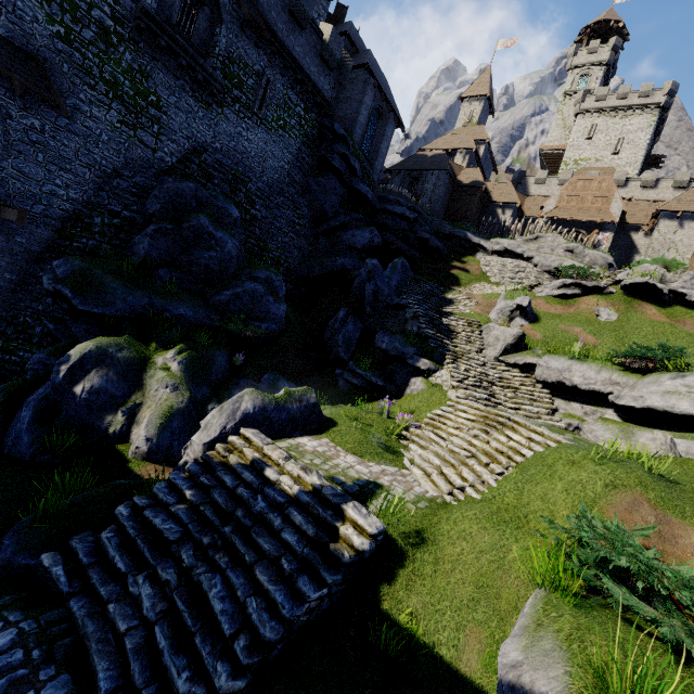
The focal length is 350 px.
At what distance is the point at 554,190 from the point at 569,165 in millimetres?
8649

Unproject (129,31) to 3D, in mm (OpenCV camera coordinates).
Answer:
(-9105, -13192, 14531)

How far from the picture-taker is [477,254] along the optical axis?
29188 mm

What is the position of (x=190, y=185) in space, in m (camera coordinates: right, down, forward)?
(-7.20, -7.40, 15.95)

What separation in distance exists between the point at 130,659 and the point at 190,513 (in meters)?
2.13

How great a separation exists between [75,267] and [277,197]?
13402mm

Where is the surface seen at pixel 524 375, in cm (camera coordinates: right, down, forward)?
(740, 120, 1448)

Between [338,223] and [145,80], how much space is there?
13.4m

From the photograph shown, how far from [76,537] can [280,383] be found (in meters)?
9.66

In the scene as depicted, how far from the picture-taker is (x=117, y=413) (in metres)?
10.4

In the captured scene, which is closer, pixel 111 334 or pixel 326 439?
pixel 326 439

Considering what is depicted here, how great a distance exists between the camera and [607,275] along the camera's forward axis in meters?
21.0

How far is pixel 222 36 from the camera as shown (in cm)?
1731

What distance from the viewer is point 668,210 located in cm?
2939

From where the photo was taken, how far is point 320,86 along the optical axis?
22734 millimetres

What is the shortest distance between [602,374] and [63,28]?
23018 millimetres

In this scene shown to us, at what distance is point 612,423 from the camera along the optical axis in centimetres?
1057

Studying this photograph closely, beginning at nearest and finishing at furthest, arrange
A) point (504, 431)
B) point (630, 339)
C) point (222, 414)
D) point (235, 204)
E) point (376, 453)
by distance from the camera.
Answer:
point (222, 414) < point (376, 453) < point (504, 431) < point (630, 339) < point (235, 204)

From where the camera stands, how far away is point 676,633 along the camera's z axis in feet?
11.8

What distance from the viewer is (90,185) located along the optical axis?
14.9 metres

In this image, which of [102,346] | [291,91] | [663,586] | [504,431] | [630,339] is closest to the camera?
[663,586]

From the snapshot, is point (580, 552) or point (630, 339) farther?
point (630, 339)
